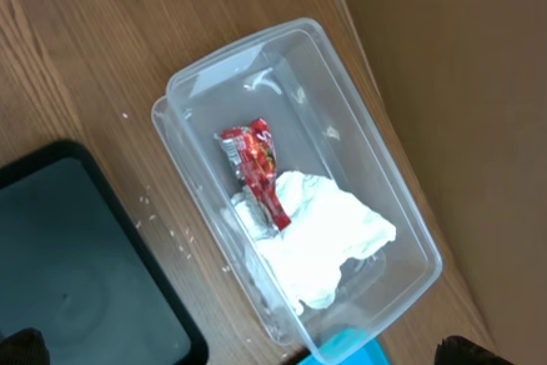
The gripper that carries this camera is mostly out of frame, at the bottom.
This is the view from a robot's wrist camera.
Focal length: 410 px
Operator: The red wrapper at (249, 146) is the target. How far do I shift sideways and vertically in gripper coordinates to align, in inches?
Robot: right by 0.2, down by 2.7
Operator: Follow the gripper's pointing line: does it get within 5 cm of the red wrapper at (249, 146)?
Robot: Nope
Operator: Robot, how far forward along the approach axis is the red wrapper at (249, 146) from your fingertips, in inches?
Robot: 14.9
